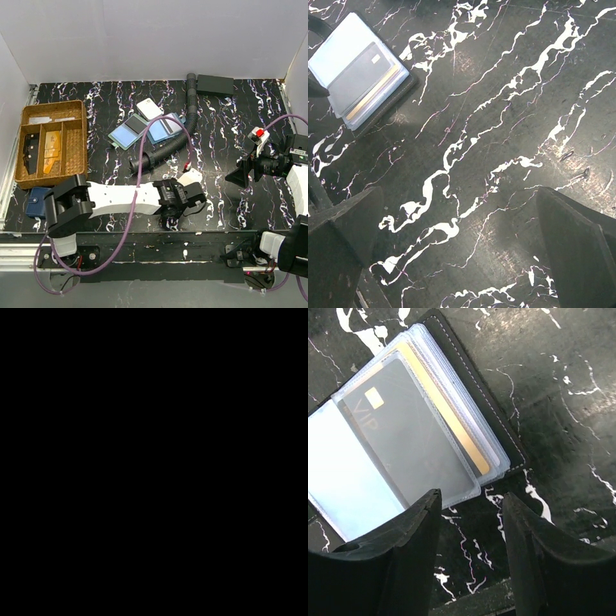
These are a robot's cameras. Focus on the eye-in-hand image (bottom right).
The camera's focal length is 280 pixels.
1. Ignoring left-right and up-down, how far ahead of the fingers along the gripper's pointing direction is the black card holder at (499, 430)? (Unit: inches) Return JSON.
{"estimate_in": 1.4}
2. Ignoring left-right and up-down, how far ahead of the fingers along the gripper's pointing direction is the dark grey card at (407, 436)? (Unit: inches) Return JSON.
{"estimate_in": 1.5}
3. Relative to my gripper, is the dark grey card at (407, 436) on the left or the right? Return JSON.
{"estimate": "left"}
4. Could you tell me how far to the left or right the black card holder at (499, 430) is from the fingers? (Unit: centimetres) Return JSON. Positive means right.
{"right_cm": 1.7}
